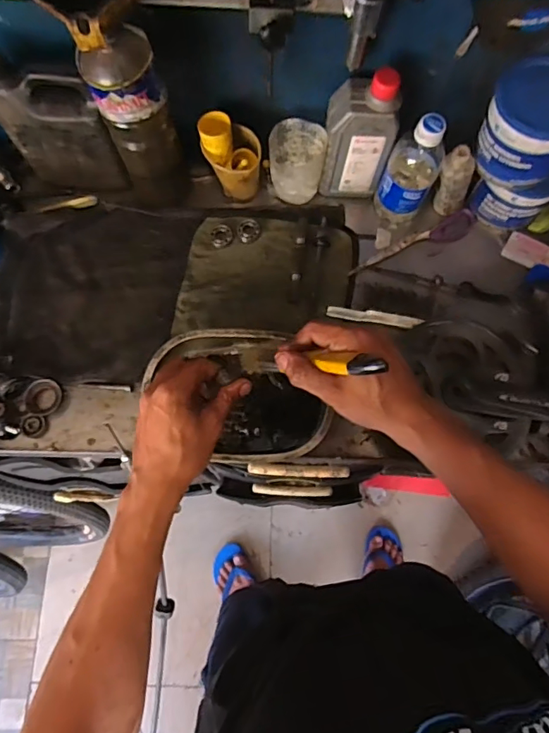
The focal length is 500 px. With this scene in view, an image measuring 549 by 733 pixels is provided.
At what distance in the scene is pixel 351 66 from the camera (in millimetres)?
548

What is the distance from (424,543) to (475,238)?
0.991 meters

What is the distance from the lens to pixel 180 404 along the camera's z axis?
17.10 inches

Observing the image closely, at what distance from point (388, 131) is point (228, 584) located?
3.763ft

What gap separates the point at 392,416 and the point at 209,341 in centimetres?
27.1

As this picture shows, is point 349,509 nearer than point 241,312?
No

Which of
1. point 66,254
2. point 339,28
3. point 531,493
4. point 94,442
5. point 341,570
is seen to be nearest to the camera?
point 531,493

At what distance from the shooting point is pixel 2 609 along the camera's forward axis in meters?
1.317

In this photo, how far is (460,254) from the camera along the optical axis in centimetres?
70.1

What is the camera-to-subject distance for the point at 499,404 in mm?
571

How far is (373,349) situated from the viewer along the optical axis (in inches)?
16.54

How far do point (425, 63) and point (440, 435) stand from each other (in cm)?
42.6

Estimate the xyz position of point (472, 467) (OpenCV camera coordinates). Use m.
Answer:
(0.162, 0.083, 0.408)

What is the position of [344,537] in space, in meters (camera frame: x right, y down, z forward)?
(0.198, 0.483, 1.410)

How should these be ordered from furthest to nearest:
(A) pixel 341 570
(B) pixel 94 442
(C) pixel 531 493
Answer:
(A) pixel 341 570 > (B) pixel 94 442 > (C) pixel 531 493

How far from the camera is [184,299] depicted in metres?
0.648

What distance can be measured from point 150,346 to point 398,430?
34.2cm

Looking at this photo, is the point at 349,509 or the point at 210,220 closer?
the point at 210,220

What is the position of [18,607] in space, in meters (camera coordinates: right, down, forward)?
(-0.682, 0.641, 1.324)

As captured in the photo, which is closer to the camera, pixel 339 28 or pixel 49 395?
pixel 339 28

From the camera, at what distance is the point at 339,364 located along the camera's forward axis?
0.425m

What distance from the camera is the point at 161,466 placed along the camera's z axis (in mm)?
422

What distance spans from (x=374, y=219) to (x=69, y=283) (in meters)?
0.427
